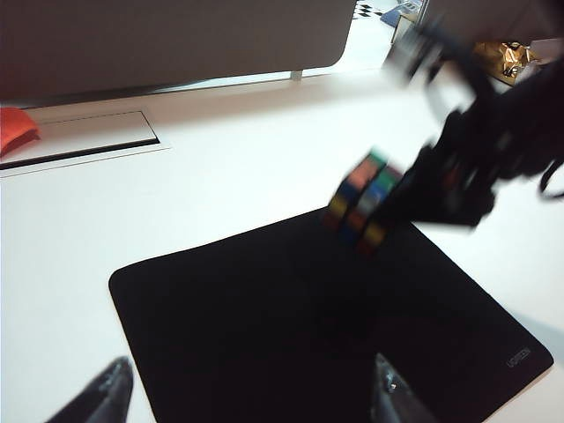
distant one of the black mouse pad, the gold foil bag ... the gold foil bag
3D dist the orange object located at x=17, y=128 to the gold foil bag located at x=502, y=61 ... 100.0cm
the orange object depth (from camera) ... 51.8cm
